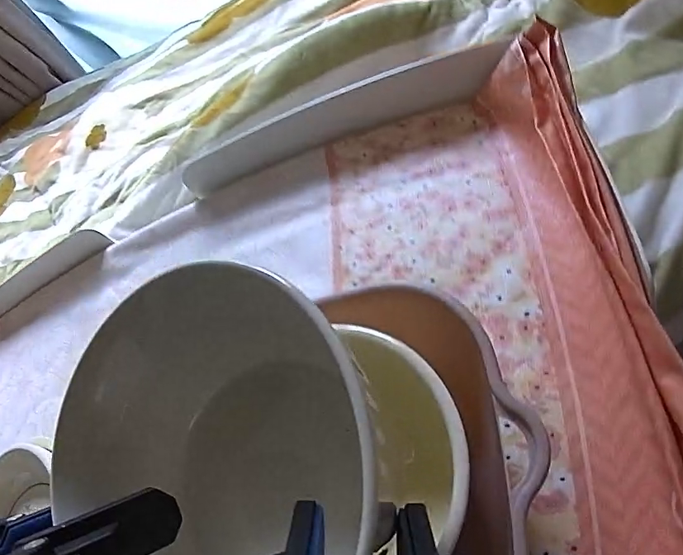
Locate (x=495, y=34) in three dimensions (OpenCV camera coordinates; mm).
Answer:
(201, -342, 615)

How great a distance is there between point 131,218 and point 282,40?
43.5cm

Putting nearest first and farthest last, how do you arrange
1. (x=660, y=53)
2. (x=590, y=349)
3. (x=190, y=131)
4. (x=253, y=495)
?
(x=253, y=495) → (x=590, y=349) → (x=660, y=53) → (x=190, y=131)

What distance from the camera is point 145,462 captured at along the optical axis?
154 mm

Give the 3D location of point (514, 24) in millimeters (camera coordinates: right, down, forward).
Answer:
(225, -358, 606)

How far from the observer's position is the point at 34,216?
1.05 metres

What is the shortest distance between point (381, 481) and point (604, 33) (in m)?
0.65

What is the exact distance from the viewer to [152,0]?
133.2 cm

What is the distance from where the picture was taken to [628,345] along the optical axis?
165 mm

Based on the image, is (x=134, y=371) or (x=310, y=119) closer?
(x=134, y=371)

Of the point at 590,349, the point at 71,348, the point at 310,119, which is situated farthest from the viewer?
the point at 71,348

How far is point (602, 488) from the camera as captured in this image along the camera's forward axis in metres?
0.17

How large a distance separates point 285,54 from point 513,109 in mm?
485

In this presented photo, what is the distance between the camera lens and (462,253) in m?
0.26

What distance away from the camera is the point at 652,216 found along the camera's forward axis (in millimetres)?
402

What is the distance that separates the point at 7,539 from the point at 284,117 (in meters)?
0.30

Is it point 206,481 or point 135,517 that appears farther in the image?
point 206,481

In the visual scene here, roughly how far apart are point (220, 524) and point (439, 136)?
256 millimetres

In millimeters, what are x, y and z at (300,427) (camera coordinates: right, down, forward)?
(-13, 45, 149)

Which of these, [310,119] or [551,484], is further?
[310,119]

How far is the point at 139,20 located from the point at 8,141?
55.3 cm

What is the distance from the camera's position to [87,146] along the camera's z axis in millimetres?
1051

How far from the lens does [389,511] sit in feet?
0.30
